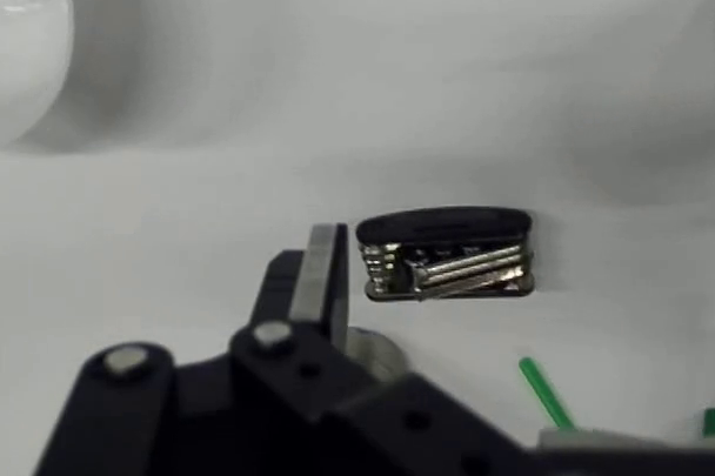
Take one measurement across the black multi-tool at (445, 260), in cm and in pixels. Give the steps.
True size ≈ 4.6 cm
Edges: (443, 206), (447, 298)
Size in pixels = √((447 − 443)² + (298 − 206)²) = 92 px
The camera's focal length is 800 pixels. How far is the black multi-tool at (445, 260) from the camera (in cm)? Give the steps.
Distance from the camera = focal length × true size ÷ size in pixels = 800 × 4.6 ÷ 92 = 40.0 cm
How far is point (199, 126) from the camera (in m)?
0.418
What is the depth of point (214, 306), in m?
0.476
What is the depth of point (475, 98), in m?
0.388
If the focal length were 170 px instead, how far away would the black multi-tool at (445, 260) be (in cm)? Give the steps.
Distance from the camera = focal length × true size ÷ size in pixels = 170 × 4.6 ÷ 92 = 8.5 cm
